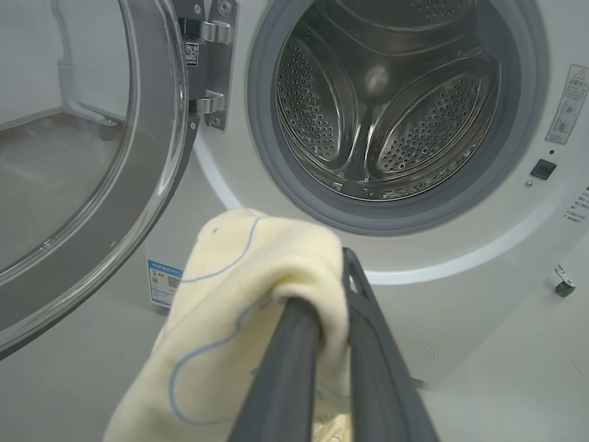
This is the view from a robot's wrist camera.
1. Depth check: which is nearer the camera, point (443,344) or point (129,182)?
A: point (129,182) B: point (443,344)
A
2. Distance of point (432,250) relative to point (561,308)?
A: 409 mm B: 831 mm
B
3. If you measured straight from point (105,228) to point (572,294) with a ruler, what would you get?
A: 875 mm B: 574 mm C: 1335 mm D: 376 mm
C
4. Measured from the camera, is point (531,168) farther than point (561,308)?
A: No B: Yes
A
